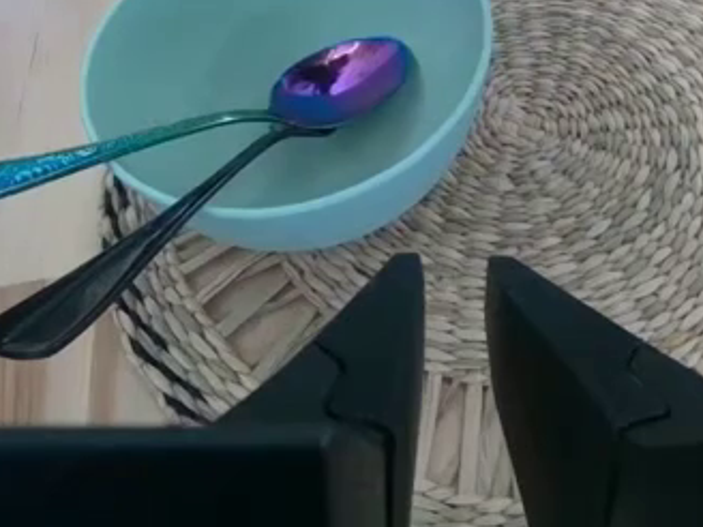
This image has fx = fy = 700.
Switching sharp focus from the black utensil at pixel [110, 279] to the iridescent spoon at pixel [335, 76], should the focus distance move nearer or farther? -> farther
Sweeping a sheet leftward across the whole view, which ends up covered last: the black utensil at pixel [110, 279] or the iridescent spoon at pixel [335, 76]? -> the black utensil
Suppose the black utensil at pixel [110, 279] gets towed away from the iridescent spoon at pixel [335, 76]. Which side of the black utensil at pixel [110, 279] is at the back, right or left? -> right
